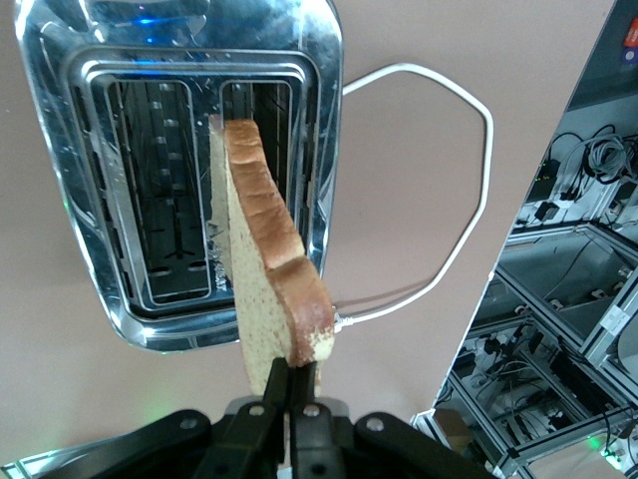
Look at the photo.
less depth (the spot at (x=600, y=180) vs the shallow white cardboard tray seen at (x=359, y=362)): not in the image
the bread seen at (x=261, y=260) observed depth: 151 mm
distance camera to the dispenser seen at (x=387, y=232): not found
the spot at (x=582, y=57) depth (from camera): 483 mm
